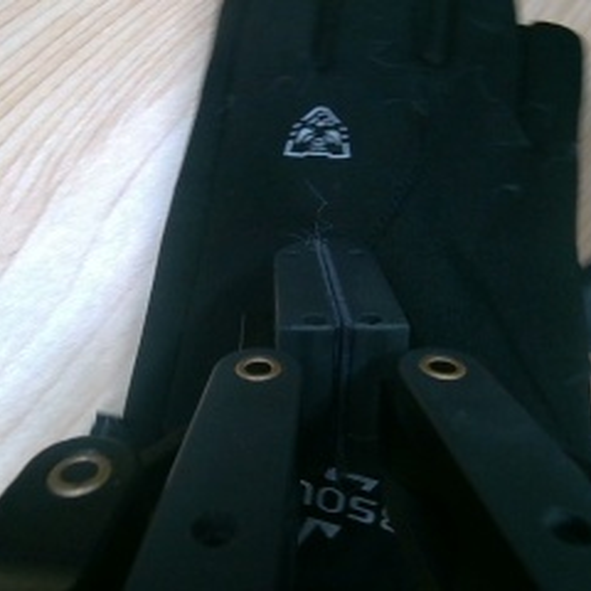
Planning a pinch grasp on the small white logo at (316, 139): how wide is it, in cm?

1.4 centimeters

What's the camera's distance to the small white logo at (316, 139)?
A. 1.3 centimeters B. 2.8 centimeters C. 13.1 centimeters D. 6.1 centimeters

C

